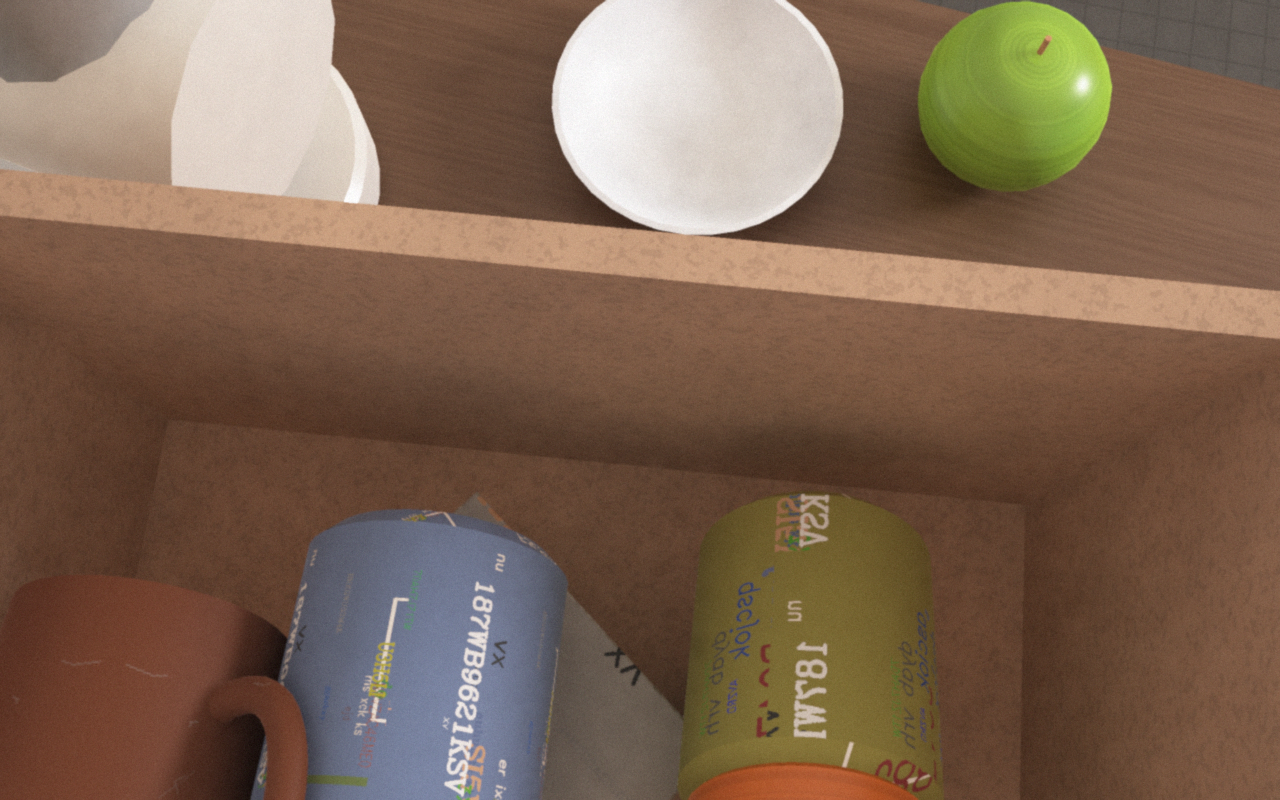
1. Distance between pixel (817, 658) and the bowl seen at (697, 110) please
283 millimetres
2. The bowl seen at (697, 110) — depth?
540 millimetres
3. Tell me the distance between the camera and pixel (977, 5).
1299 millimetres
4. Work out how far pixel (1095, 494) is from the camera's viewpoint.
417 millimetres
5. In this picture, how far from the camera is pixel (571, 547)?
490 millimetres
6. Figure out whether pixel (942, 27) or pixel (817, 658) is nearer the camera.
Pixel (817, 658)
7. How far into the scene is pixel (195, 715), counting from the camera?
322 millimetres
